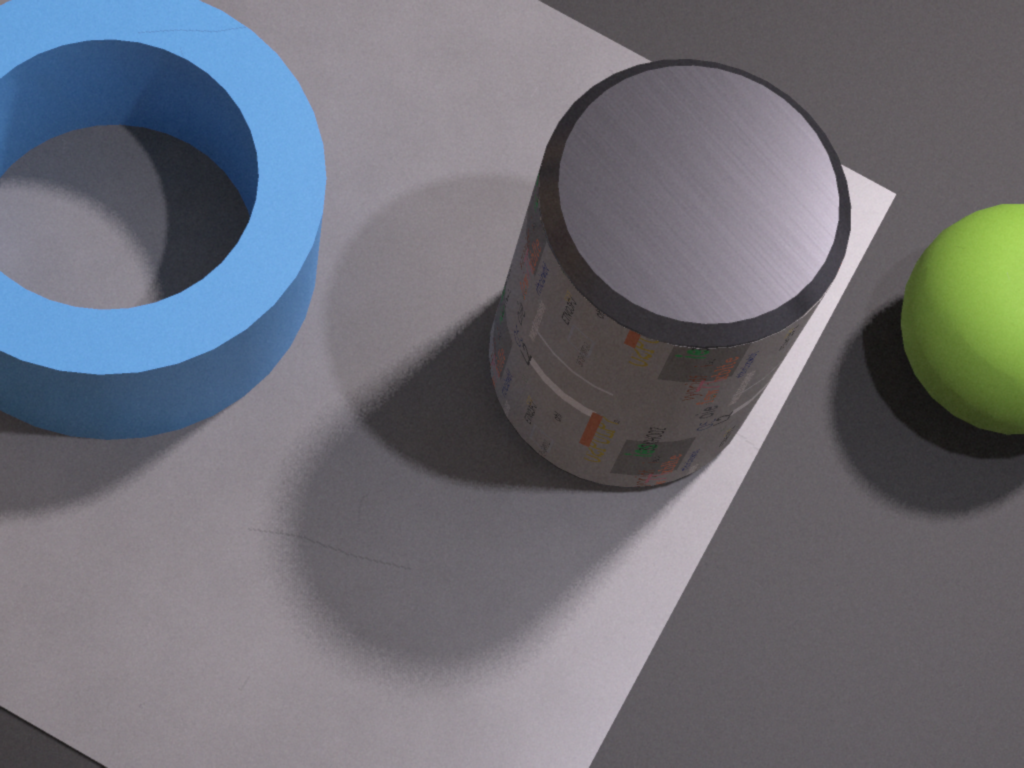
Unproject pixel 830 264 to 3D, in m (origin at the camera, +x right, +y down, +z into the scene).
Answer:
(0.073, -0.028, 0.529)

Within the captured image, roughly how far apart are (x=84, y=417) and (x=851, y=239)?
22.2cm

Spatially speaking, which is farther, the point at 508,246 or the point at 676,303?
the point at 508,246

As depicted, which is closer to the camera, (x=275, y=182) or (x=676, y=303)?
(x=676, y=303)

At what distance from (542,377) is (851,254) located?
123mm

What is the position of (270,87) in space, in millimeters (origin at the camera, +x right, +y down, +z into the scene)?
(-63, -77, 595)

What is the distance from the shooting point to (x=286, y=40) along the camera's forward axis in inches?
25.79

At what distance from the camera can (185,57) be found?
0.595 metres

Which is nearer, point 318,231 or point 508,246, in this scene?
point 318,231

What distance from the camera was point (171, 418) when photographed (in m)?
0.600

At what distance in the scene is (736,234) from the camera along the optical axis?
0.527 meters

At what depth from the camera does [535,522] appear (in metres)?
0.612

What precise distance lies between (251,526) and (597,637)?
3.76 inches

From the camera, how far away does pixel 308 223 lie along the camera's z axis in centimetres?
58.3

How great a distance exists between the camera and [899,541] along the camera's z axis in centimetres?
62.5

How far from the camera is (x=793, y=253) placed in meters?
0.527

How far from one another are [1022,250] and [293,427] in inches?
7.78

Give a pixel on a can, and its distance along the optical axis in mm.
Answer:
(664, 269), 522 mm
